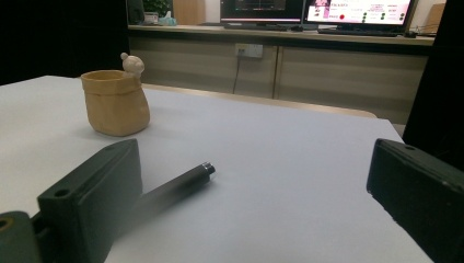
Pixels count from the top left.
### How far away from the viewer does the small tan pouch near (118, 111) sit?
Looks like 0.311 meters.

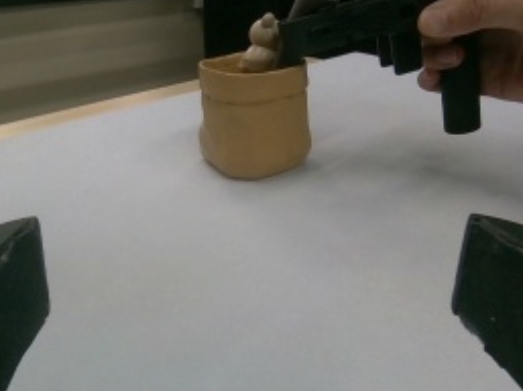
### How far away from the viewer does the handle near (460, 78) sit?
Looks like 0.296 meters.

